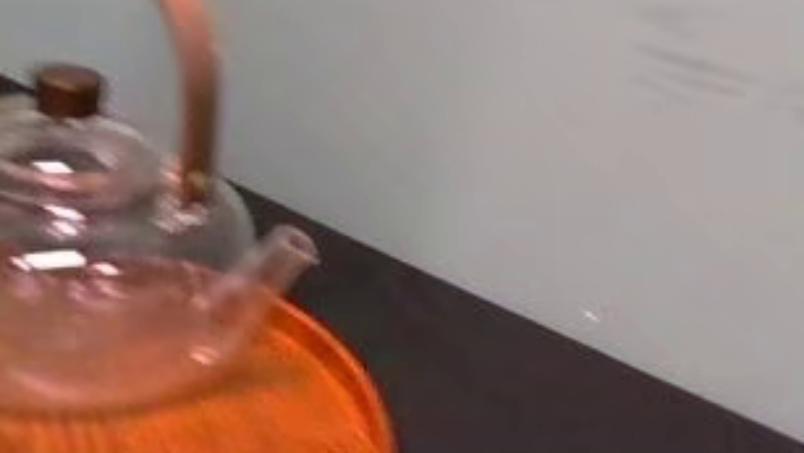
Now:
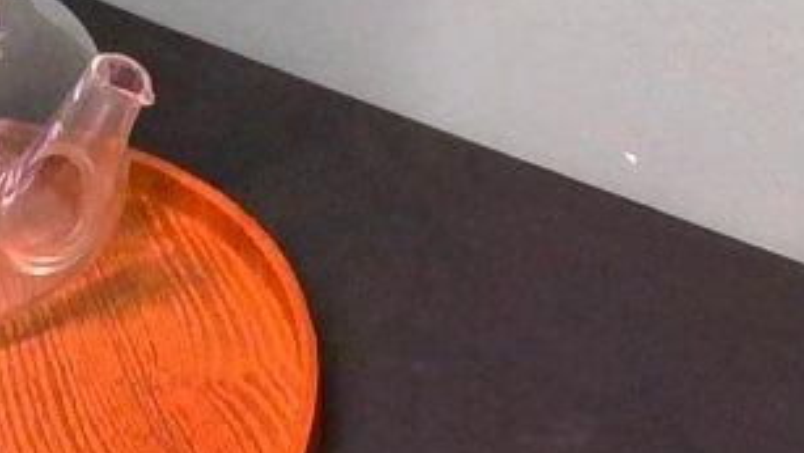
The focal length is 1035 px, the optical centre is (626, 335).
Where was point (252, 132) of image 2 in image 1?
[310, 271]
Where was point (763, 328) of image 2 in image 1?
[679, 442]
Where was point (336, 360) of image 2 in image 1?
[389, 437]
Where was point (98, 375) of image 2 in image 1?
[234, 432]
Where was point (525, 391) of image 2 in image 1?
out of view
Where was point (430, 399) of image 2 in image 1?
out of view
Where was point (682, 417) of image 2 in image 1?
out of view
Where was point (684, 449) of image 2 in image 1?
out of view
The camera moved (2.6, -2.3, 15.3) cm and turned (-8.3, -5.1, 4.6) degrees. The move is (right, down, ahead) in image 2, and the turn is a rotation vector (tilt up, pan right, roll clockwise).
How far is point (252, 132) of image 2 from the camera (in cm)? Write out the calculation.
Match in image 1: (310, 271)
Lens distortion: small
Without the rotation = (310, 271) rotated by (8.3, 5.1, -4.6) degrees = (394, 143)
Disparity in x = 394 − 252 = 142 px
Pixels from centre = 394 − 626 = -232 px
Depth = (focal length × move right − pixels from centre × move ahead) / disparity = (1035 × 2.6 − (-232) × 15.3) / 142 = (2691 − (-3549.6)) / 142 = 6240.6 / 142 = 43.9 cm
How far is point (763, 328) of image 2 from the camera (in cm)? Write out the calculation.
Match in image 1: (679, 442)
Lens distortion: small
Without the rotation = (679, 442) rotated by (8.3, 5.1, -4.6) degrees = (774, 284)
Disparity in y = 284 − 328 = -44 px
Pixels from centre = 284 − 335 = -51 px
Depth = (focal length × move down − pixels from centre × move ahead) / disparity = (1035 × (-2.3) − (-51) × 15.3) / (-44) = (-2380.5 − (-780.3)) / (-44) = -1600.2 / (-44) = 36.4 cm
